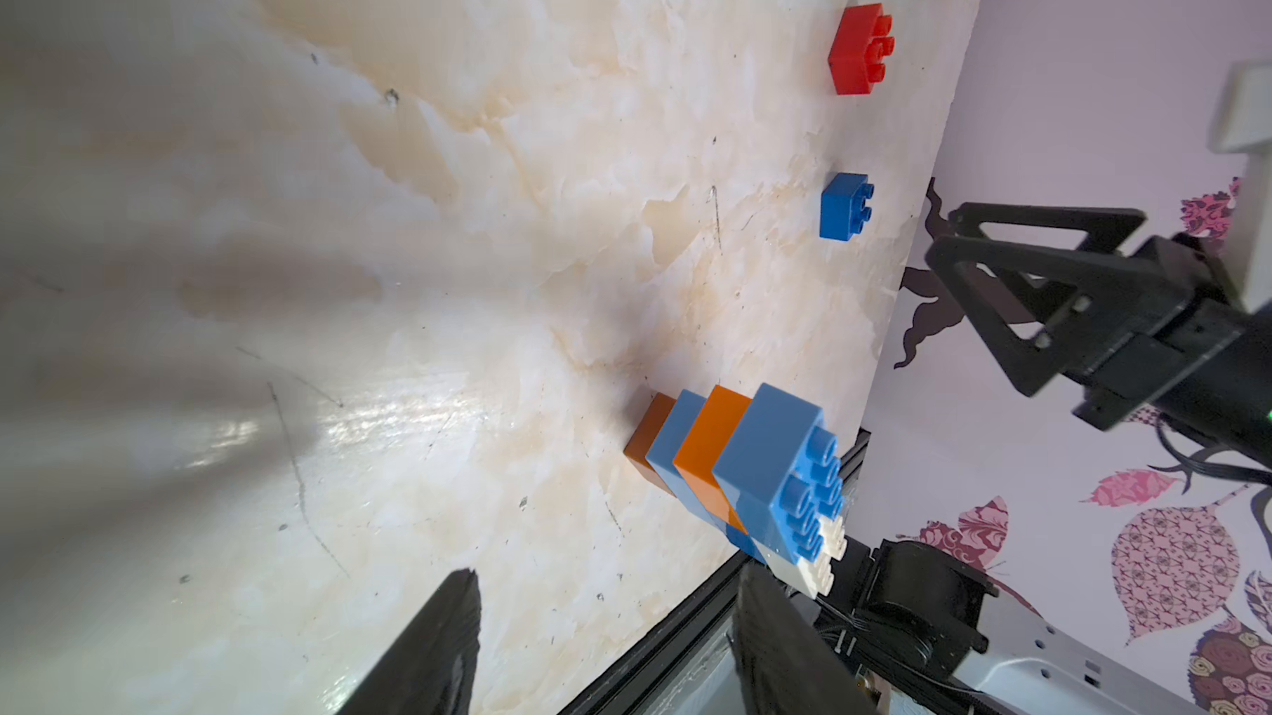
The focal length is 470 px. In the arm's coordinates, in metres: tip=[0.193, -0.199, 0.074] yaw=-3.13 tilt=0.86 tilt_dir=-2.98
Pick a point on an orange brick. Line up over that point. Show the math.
Orange brick: pixel (726, 406)
Going straight down, the gripper lands at: (441, 472)
Gap right in the image ≈ 0.084 m
Gap up in the image ≈ 0.001 m
Image right, in the arm's axes = (cos(yaw), sin(yaw)) = (cos(-3.13), sin(-3.13)) = (-1.000, -0.012)
Image up, in the arm's axes = (-sin(yaw), cos(yaw)) = (0.012, -1.000)
Move = gap right * image right + gap up * image up = 0.084 * (-1.000, -0.012) + 0.001 * (0.012, -1.000) = (-0.084, -0.002) m
Target = tip + move = (0.193, -0.199) + (-0.084, -0.002) = (0.109, -0.201) m
Distance to move = sqrt((-0.084)^2 + (-0.002)^2) = 0.084 m
Lined up before moving (within 0.02 m)? 0.084 >= 0.02, so no
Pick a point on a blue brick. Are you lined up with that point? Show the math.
Blue brick: pixel (778, 464)
Going straight down, the gripper lands at: (441, 472)
Gap right in the image ≈ 0.070 m
Gap up in the image ≈ -0.004 m
Image right, in the arm's axes = (cos(yaw), sin(yaw)) = (cos(-3.13), sin(-3.13)) = (-1.000, -0.012)
Image up, in the arm's axes = (-sin(yaw), cos(yaw)) = (0.012, -1.000)
Move = gap right * image right + gap up * image up = 0.070 * (-1.000, -0.012) + (-0.004) * (0.012, -1.000) = (-0.070, 0.003) m
Target = tip + move = (0.193, -0.199) + (-0.070, 0.003) = (0.123, -0.196) m
Distance to move = sqrt((-0.070)^2 + 0.003^2) = 0.070 m
Lined up (within 0.02 m)? 0.070 >= 0.02, so no
